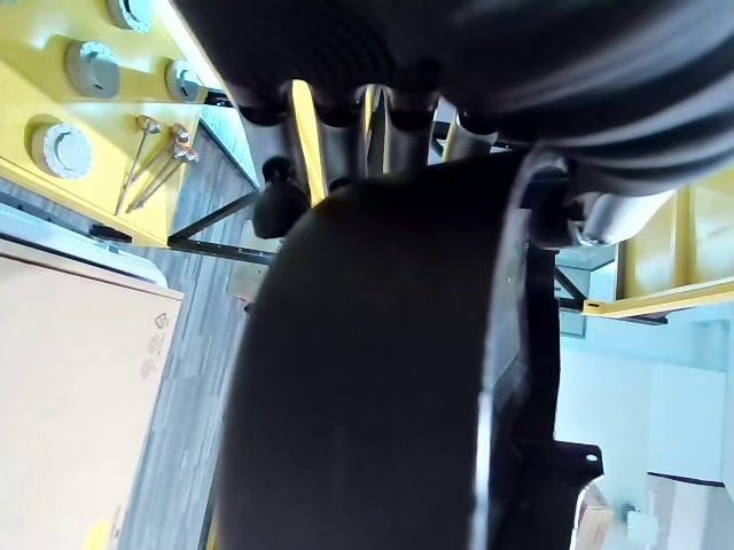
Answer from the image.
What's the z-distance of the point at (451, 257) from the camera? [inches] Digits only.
2.5

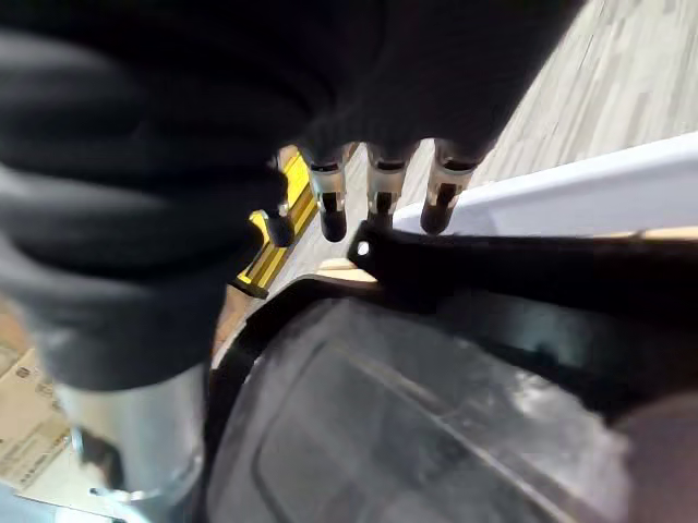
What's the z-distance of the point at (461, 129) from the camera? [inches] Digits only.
3.7

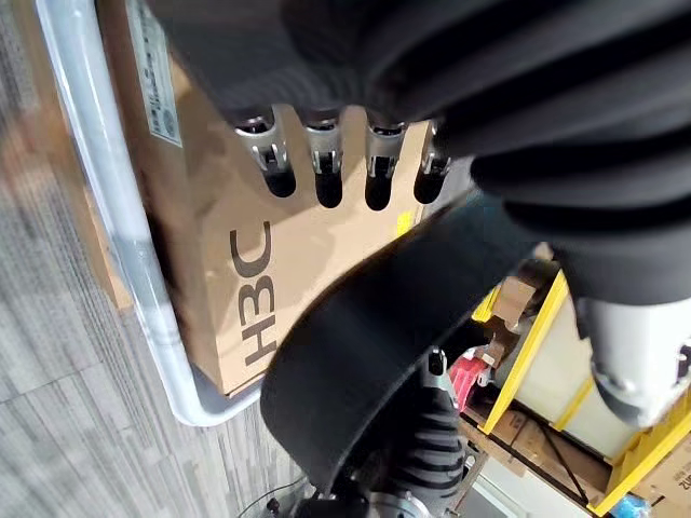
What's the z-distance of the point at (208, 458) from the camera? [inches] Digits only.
47.5

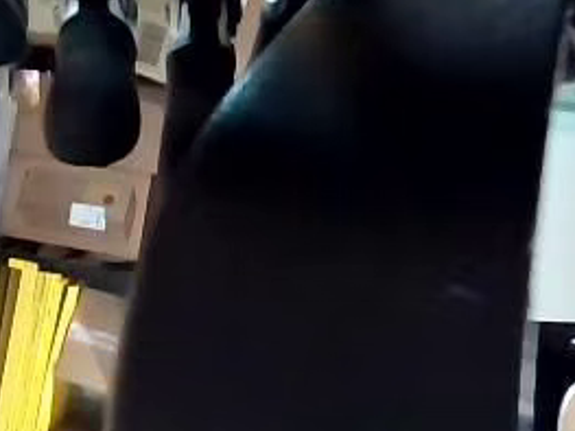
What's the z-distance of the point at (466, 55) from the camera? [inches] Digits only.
3.1

